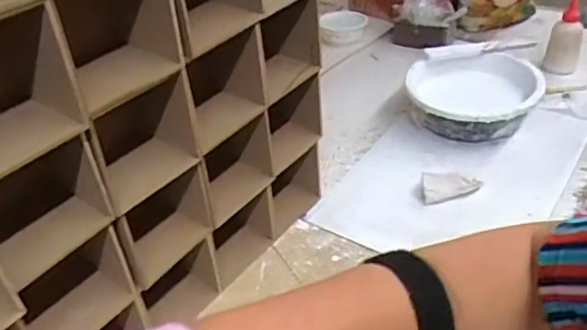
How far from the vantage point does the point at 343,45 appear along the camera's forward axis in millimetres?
1277

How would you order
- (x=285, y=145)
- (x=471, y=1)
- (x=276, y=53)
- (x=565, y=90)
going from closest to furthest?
(x=276, y=53)
(x=285, y=145)
(x=565, y=90)
(x=471, y=1)

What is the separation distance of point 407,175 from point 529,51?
0.359 meters

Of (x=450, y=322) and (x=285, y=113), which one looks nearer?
(x=450, y=322)

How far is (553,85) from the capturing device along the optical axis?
108.2 centimetres

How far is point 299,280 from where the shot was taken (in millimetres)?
746

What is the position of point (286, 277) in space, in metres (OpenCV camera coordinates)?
(-0.009, 0.149, 0.754)

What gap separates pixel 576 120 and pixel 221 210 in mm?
649

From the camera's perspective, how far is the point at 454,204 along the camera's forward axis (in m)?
0.828

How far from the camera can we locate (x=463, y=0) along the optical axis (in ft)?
4.136

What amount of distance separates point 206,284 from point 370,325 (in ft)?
1.704

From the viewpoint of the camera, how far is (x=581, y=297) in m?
0.256

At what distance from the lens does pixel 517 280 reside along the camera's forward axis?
294mm

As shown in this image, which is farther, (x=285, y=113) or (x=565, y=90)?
(x=565, y=90)

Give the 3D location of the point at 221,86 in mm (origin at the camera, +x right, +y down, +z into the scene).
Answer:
(-87, -95, 681)

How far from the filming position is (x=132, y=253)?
1.898 feet

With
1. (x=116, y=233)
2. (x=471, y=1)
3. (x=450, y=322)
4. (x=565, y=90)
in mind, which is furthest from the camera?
(x=471, y=1)

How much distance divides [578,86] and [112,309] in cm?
93.7

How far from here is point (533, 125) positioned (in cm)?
96.4

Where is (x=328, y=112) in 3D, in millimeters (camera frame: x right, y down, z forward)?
(66, -99, 1062)

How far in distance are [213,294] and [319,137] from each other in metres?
0.264

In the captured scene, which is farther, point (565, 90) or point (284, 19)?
point (565, 90)

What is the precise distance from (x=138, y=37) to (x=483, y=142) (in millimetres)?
613
